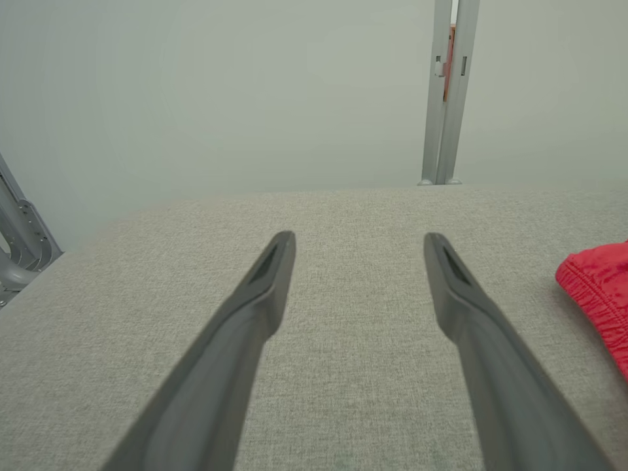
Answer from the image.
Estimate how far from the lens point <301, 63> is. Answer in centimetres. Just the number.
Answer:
61.5
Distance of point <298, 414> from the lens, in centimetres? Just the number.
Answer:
19.0
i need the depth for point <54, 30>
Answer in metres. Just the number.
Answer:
0.616
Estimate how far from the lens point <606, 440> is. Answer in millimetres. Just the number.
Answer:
153
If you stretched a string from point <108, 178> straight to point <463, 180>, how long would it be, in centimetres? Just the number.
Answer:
83.3
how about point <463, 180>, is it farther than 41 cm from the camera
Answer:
Yes
